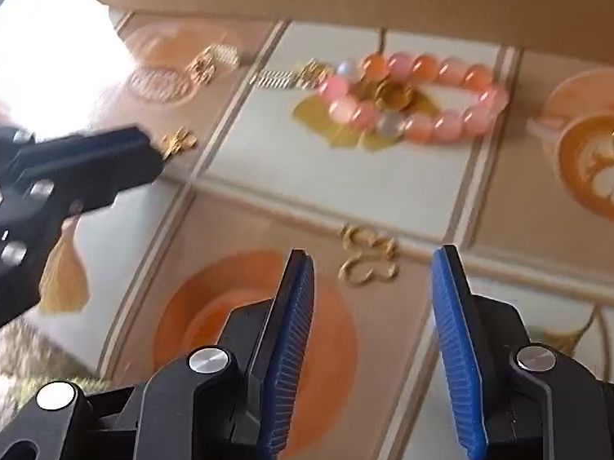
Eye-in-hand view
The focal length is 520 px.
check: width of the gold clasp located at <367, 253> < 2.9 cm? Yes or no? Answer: Yes
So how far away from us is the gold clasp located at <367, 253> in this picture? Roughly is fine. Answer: Approximately 0.17 m
